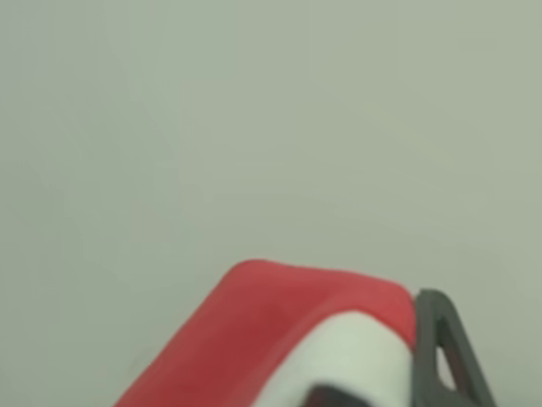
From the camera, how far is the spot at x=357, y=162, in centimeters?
52
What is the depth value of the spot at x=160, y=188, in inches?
23
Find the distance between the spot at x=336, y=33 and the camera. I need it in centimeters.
49
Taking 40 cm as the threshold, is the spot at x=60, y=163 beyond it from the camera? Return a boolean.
true
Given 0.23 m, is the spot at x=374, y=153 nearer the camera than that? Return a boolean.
false
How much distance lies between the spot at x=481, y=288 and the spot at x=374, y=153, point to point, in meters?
0.15
